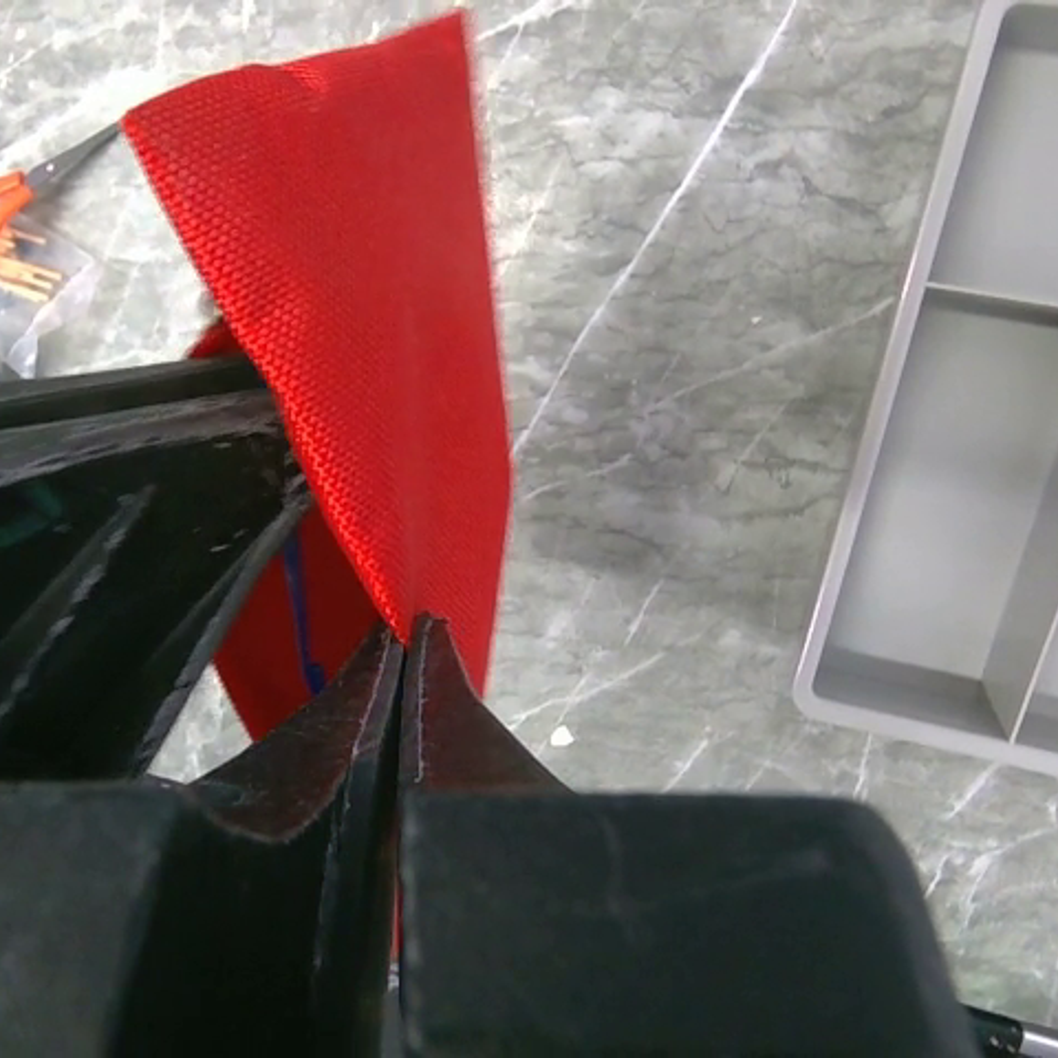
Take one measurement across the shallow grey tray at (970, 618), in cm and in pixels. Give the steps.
Real size ≈ 21.5 cm
Edges: (963, 73), (963, 750)
Apparent size = 750 - 73 = 677 px
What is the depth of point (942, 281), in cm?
29.2
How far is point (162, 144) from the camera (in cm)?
9.9
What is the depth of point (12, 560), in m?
0.12
